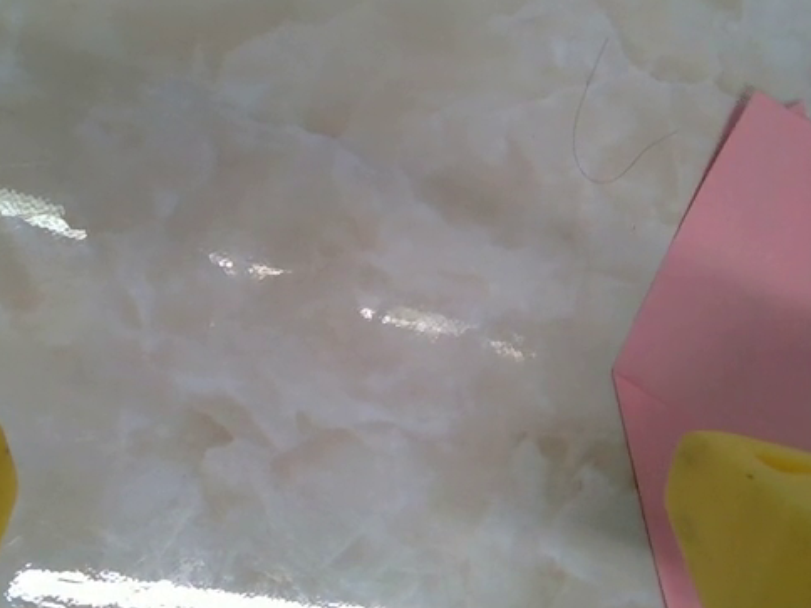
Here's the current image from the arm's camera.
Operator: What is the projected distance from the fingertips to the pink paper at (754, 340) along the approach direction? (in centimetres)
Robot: 9.8 cm in the pointing direction.
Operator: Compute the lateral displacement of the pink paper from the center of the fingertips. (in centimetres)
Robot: Estimate: 12.8 cm to the right.
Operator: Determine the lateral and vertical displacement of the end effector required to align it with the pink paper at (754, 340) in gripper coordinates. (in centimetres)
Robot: Go 12.8 cm to the right and 5.1 cm down.
